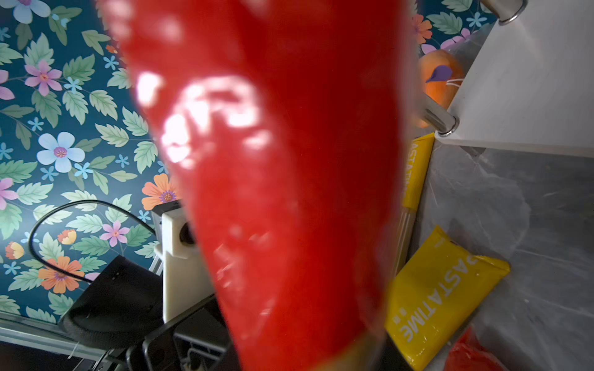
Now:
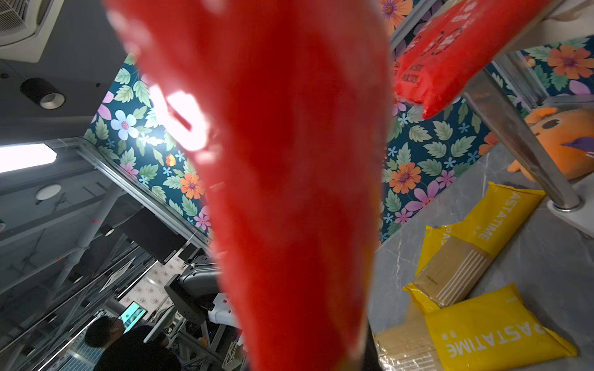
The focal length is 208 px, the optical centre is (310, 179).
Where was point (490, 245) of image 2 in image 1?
[410, 199]
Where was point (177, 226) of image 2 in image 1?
[50, 343]
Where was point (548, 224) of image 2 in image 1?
[446, 158]
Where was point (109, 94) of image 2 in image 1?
out of view
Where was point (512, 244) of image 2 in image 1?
[426, 190]
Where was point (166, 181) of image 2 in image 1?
[12, 284]
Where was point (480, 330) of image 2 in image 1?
[425, 291]
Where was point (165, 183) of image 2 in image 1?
[11, 287]
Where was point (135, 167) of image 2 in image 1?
out of view
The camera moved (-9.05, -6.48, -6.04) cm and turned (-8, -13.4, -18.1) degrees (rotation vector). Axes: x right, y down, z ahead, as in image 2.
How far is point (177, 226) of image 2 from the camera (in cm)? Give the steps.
Same point in image 1: (50, 343)
Lens distortion: small, but non-square pixels can throw off triangulation
Depth by eye ≈ 72.8 cm
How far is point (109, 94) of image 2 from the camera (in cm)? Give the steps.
Same point in image 1: out of view, so can't triangulate
Depth by eye ≈ 64.4 cm
